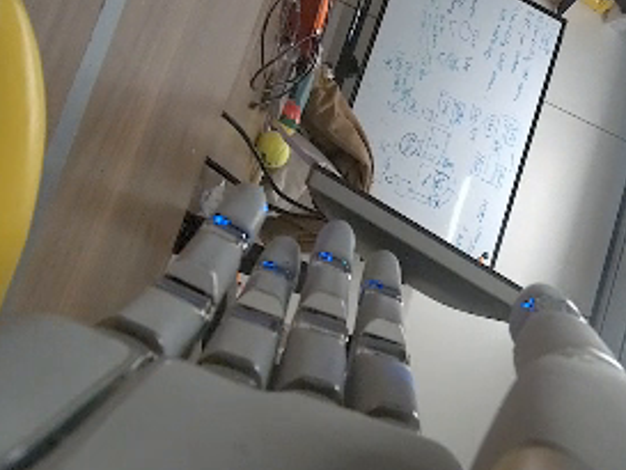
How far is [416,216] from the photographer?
6.667ft

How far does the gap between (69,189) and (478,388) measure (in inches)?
93.16

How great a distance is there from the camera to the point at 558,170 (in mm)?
2360

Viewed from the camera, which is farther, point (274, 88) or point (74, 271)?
point (274, 88)

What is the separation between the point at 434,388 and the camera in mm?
2346

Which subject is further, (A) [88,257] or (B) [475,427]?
(B) [475,427]

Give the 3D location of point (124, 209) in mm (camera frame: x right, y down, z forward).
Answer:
(-120, -14, 372)

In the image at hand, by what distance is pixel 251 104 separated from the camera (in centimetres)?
84.0

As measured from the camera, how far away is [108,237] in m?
0.359

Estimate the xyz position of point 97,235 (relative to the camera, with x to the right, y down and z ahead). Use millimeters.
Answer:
(-126, 2, 341)

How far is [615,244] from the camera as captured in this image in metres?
2.315

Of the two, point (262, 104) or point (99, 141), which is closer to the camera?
point (99, 141)

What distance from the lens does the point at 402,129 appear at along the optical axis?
2094mm

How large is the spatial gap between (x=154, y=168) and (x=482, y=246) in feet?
5.973

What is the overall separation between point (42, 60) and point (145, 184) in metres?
0.162

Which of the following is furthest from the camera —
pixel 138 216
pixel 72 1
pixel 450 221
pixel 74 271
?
pixel 450 221

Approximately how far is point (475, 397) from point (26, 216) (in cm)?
244.9

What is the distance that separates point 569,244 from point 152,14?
2435 mm

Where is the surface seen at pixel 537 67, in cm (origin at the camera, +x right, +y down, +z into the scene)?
(99.6, -68.2, 213.3)

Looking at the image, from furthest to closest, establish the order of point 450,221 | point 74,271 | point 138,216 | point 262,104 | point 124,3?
point 450,221
point 262,104
point 138,216
point 74,271
point 124,3

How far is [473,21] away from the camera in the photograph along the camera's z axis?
2.154 metres

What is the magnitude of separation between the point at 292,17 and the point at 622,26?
2388mm

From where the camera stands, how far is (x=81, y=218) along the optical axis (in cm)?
31.4
